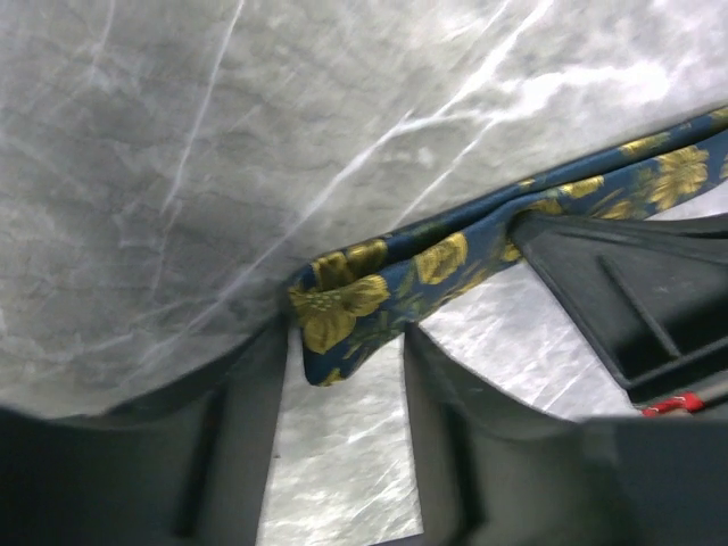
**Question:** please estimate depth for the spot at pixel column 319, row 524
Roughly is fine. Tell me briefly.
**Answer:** Approximately 0.24 meters.

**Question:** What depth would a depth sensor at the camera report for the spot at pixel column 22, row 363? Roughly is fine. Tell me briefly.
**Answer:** It's 0.11 meters away.

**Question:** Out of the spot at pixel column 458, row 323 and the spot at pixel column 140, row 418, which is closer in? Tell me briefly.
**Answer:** The spot at pixel column 140, row 418 is closer to the camera.

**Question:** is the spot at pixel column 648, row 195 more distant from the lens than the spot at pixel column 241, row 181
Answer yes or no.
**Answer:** Yes.

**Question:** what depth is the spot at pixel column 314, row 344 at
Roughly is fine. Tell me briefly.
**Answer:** Roughly 0.13 meters from the viewpoint.

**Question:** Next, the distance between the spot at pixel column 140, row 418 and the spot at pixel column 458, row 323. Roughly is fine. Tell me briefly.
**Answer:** 0.17 meters

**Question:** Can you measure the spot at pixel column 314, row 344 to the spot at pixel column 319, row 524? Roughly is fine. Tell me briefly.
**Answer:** Best guess: 0.16 meters.

